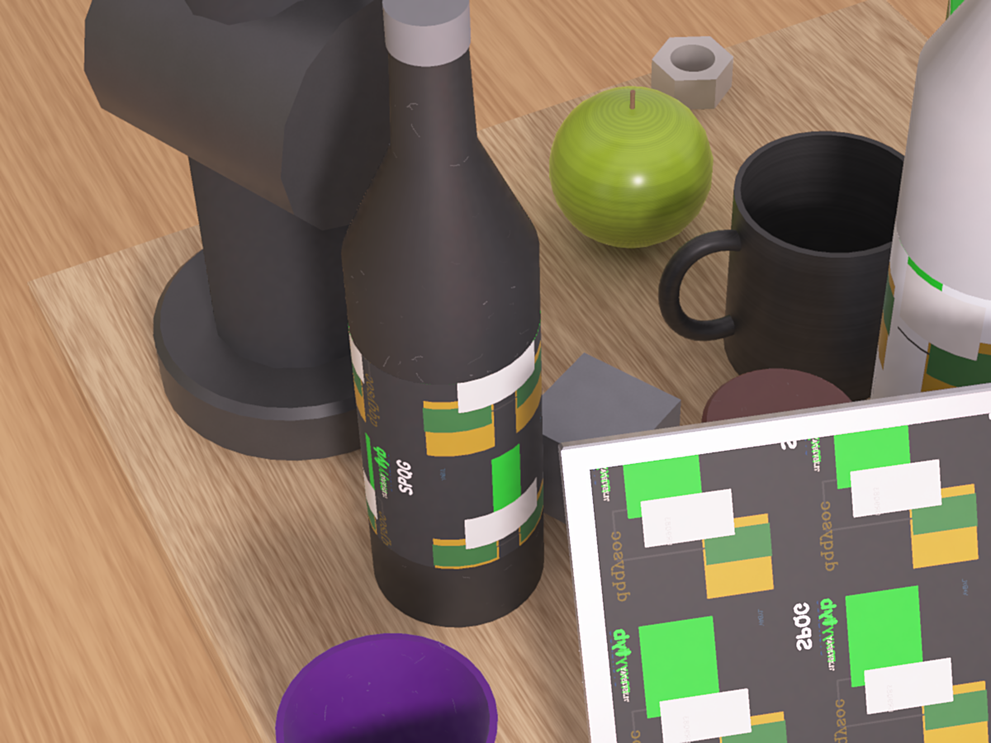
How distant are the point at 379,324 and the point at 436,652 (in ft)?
0.417

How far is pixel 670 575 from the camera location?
2.569ft

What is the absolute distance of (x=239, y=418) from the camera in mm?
989

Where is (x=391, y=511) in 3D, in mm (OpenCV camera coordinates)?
(-43, 58, 897)

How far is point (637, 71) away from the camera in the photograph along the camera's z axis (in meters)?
2.295

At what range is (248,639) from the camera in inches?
36.83

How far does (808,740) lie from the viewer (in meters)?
0.805

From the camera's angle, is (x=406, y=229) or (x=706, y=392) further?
(x=706, y=392)

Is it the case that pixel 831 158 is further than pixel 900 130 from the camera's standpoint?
No

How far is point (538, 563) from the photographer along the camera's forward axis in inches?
37.14

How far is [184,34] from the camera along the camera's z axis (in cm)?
88.4

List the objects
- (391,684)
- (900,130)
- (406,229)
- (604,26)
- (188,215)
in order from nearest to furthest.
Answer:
(406,229) < (391,684) < (900,130) < (188,215) < (604,26)

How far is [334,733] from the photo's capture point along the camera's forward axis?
2.779ft

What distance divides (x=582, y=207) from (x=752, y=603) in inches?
12.89

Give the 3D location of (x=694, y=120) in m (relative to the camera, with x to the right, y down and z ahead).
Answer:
(0.099, -0.124, 1.076)

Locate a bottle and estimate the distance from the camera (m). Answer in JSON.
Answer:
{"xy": [445, 343], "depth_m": 0.815}

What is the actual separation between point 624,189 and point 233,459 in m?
0.229

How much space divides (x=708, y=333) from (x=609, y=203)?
85 millimetres
